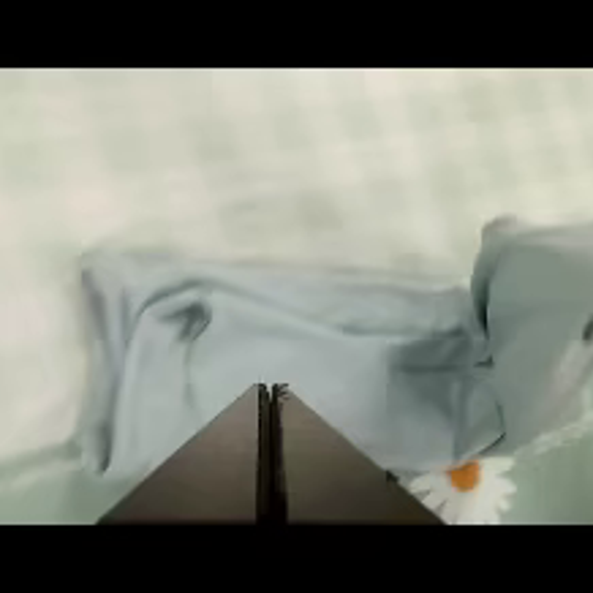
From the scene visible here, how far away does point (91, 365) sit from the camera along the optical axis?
18.76 inches

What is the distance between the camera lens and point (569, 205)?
27.92 inches

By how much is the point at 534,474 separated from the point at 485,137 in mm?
338

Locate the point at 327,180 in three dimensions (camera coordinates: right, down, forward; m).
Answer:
(0.028, -0.104, 0.589)

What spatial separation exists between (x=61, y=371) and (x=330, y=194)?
0.903 ft

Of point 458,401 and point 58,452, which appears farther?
point 458,401

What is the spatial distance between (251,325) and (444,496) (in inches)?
9.14

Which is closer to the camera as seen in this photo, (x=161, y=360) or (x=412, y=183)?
(x=161, y=360)

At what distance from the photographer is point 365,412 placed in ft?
1.849

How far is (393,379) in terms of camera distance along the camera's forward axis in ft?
1.900

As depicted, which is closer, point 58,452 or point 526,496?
point 58,452

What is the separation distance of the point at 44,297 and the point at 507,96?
51.0 cm

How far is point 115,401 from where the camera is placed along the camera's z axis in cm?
47.9

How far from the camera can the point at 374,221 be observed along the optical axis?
0.602 meters

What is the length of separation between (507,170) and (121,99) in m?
0.392

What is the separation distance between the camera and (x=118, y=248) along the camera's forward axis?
50.0 cm

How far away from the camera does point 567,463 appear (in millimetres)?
646

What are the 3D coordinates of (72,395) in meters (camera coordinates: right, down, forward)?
(-0.162, 0.072, 0.468)

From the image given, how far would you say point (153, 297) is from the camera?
0.506 meters

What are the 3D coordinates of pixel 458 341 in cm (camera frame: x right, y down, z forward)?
(14.6, 4.1, 59.3)

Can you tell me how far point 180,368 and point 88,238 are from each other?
12.2 centimetres
